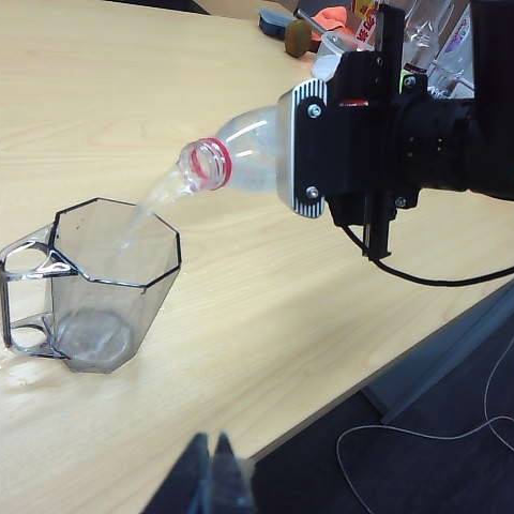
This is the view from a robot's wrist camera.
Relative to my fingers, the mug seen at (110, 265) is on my left.
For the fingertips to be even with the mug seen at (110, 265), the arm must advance 23cm.
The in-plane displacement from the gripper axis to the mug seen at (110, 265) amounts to 10cm left and 9cm down.
